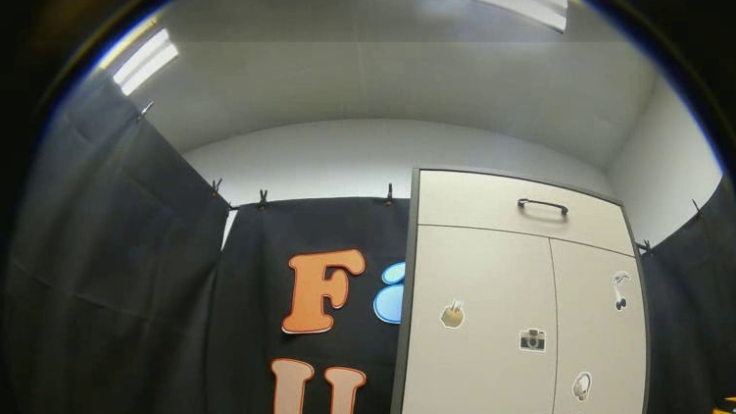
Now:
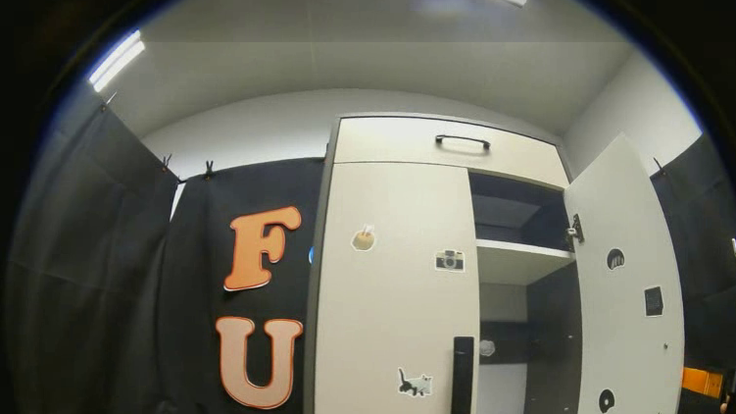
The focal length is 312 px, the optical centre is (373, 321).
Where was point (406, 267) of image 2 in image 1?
[491, 345]
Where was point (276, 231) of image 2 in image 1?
[339, 274]
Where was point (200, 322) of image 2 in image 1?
[254, 360]
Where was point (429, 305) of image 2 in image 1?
[511, 384]
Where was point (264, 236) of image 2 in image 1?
[325, 279]
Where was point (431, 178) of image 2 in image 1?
[516, 248]
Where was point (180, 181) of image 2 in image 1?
[231, 208]
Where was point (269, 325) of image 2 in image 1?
[329, 372]
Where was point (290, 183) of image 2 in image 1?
[353, 224]
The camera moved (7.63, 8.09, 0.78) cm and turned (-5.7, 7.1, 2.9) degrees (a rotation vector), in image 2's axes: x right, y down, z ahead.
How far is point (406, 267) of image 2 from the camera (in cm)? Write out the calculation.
Same point in image 1: (491, 345)
Lens distortion: too large to triangulate
Depth by eye ≈ 47.2 cm
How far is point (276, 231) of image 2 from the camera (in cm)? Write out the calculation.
Same point in image 1: (339, 274)
Lens distortion: too large to triangulate
Depth by eye ≈ 103.0 cm
